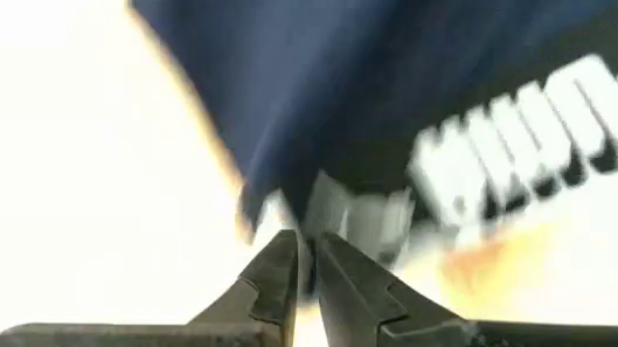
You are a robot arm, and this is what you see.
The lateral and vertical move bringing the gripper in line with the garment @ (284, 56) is 0.007 m to the left and 0.052 m up.
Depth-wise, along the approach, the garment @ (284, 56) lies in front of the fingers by 0.060 m.
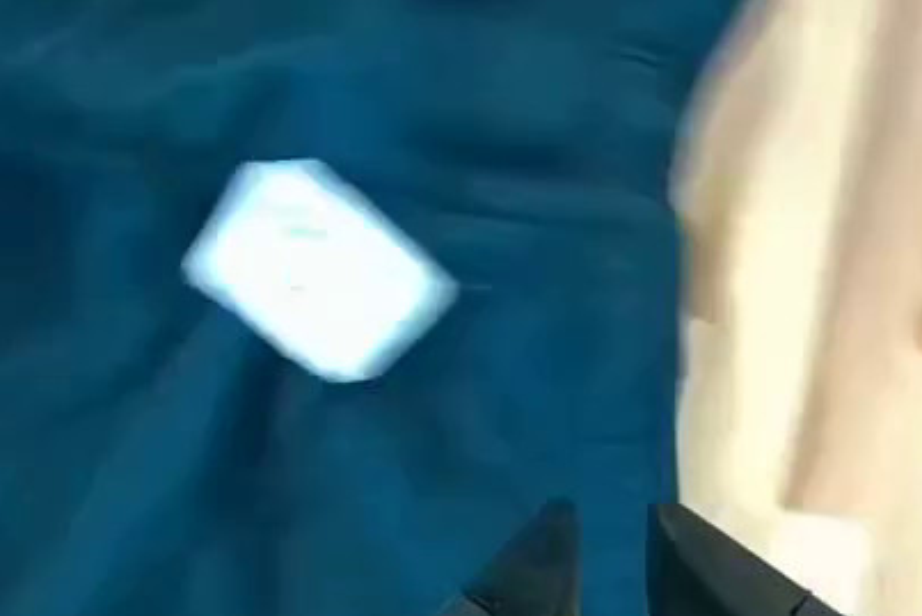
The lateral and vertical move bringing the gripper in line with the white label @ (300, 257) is 0.075 m to the left and 0.027 m up.
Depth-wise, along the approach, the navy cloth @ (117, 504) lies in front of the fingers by 0.065 m.
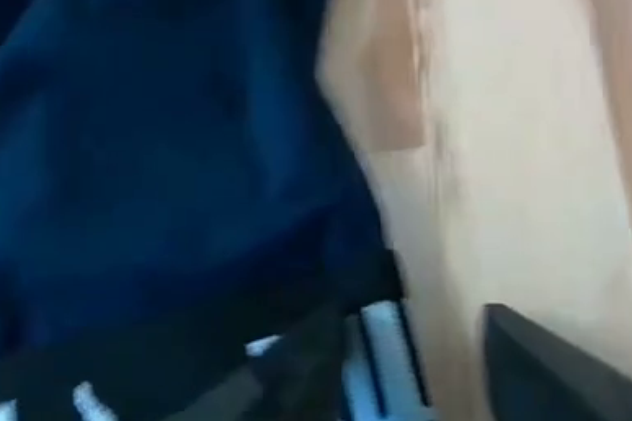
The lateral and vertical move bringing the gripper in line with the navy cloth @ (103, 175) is 0.073 m to the left and 0.027 m up.
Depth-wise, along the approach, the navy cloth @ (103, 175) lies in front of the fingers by 0.025 m.
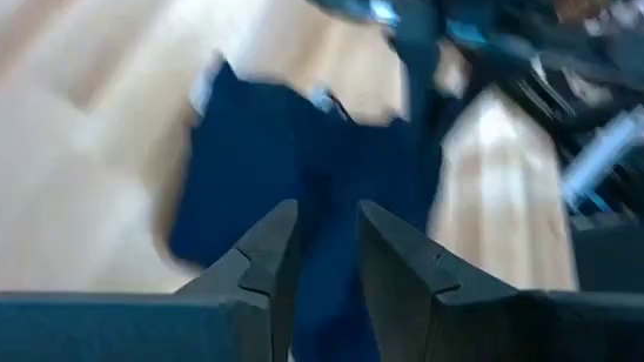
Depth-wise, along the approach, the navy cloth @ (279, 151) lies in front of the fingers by 0.153 m.
